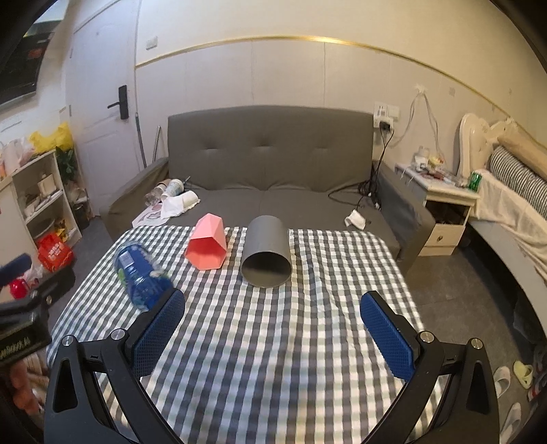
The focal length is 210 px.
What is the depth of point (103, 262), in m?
0.327
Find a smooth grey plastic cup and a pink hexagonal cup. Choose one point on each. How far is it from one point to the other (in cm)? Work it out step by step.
Smooth grey plastic cup: at (266, 265), depth ≈ 32.6 cm
Pink hexagonal cup: at (205, 250), depth ≈ 32.6 cm
Difference across the image ≈ 10.1 cm
Depth difference = 32.6 − 32.6 = 0.0 cm
Straight-line distance = √(difference across the image² + depth difference²) = √(10.1² + 0.0²) = 10.1 cm
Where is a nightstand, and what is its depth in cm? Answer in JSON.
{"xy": [447, 230], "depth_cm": 95.1}
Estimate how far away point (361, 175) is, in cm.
103.9
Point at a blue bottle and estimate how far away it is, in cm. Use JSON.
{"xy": [145, 281], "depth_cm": 22.3}
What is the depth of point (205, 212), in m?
0.906
